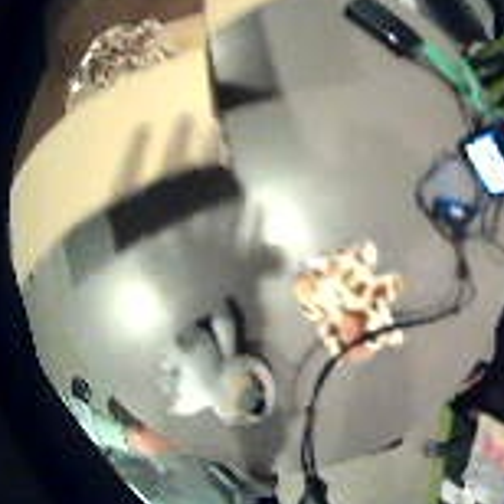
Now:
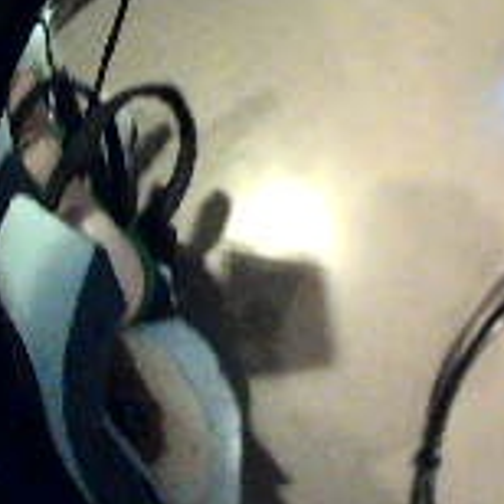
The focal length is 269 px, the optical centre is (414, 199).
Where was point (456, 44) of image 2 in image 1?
[307, 248]
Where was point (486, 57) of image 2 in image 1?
[329, 245]
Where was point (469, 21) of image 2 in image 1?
[322, 216]
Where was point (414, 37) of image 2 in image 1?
[281, 261]
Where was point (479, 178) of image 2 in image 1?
[315, 322]
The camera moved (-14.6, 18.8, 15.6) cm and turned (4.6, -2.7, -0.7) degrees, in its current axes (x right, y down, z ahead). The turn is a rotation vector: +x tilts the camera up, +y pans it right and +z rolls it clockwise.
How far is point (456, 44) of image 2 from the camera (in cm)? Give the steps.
Match in image 1: (307, 248)
Lens distortion: too large to triangulate
Depth ≈ 15.7 cm
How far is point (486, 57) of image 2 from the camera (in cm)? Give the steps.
Match in image 1: (329, 245)
Lens distortion: too large to triangulate
Depth ≈ 17.3 cm
